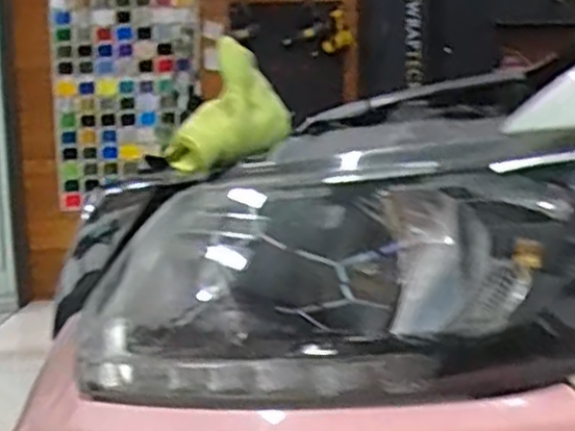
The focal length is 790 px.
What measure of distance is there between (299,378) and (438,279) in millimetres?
120

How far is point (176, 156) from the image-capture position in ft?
2.866

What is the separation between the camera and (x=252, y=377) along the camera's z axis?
503mm

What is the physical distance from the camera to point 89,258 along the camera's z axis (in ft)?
3.444

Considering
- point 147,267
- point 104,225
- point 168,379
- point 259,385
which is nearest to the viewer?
point 259,385

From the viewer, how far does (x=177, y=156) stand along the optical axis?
871 mm

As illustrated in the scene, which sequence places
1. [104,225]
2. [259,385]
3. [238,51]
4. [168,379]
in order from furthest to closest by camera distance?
[104,225] > [238,51] > [168,379] > [259,385]

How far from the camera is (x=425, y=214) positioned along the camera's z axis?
0.535m

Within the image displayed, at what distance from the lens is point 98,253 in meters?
1.056

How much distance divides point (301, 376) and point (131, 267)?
0.773 feet

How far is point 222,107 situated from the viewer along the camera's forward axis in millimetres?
816

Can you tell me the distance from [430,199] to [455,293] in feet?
0.222

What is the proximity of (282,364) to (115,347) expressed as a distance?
0.221 meters

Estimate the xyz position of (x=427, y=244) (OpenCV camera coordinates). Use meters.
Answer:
(0.095, 0.019, 0.538)

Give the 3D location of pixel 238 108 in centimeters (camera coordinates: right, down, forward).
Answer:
(-5.1, -11.1, 81.4)

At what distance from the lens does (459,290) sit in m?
0.539

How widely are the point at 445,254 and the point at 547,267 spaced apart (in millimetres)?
120

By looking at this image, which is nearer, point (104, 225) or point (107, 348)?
point (107, 348)

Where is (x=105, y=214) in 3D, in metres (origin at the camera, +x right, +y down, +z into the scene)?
(-0.233, -0.001, 1.006)

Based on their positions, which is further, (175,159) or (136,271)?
(175,159)

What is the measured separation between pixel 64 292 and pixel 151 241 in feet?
1.436

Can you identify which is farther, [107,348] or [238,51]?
[238,51]

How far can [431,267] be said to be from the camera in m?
0.539
